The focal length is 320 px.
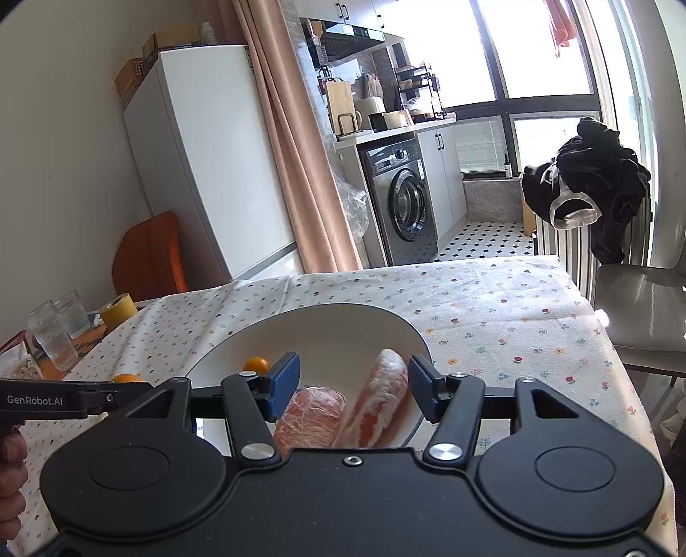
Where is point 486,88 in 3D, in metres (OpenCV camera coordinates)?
(1.072, -1.557, 2.052)

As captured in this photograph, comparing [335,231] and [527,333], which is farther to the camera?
[335,231]

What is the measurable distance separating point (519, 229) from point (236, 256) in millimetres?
2037

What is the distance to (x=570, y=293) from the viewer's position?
0.268m

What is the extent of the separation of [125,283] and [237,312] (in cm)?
106.1

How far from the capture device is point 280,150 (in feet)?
3.642

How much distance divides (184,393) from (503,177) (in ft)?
8.851

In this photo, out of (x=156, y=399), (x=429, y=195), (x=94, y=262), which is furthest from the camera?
(x=429, y=195)

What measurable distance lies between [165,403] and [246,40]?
135.4 centimetres

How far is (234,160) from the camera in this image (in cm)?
99.9

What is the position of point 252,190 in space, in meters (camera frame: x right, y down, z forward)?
(-0.358, -0.331, 1.073)

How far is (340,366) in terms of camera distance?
0.258 m

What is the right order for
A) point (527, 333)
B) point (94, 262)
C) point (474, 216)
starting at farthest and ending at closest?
1. point (474, 216)
2. point (94, 262)
3. point (527, 333)

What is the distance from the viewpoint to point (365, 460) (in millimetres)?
55

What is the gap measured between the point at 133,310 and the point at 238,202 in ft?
1.999

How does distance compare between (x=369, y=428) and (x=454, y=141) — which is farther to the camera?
(x=454, y=141)

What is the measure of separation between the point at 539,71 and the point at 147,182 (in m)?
2.590

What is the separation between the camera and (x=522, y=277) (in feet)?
1.050

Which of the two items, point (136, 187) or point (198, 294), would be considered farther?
point (136, 187)

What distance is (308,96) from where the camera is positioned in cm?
110.4

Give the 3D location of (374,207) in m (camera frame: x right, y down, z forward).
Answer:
(0.114, -0.387, 1.611)

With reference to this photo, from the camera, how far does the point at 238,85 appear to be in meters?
0.959

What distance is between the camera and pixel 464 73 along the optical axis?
2.095m
